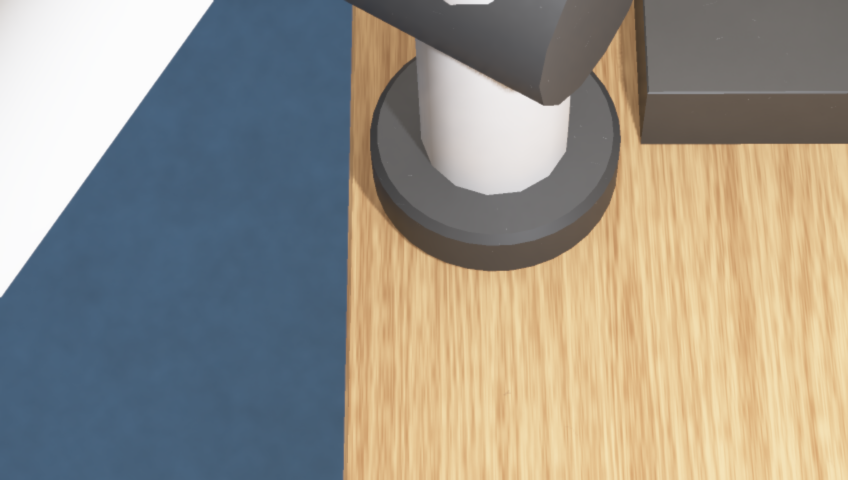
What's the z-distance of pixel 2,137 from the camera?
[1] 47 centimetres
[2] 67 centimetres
[1] 47 centimetres
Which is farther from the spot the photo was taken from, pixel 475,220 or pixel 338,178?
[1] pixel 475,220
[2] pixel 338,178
[2] pixel 338,178
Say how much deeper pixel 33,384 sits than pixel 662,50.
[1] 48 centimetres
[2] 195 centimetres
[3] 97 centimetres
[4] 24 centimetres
[3] 97 centimetres
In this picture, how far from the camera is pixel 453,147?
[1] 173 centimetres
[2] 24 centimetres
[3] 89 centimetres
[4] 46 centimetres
[3] 89 centimetres
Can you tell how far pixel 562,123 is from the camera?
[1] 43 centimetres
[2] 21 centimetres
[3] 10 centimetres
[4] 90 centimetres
[4] 90 centimetres
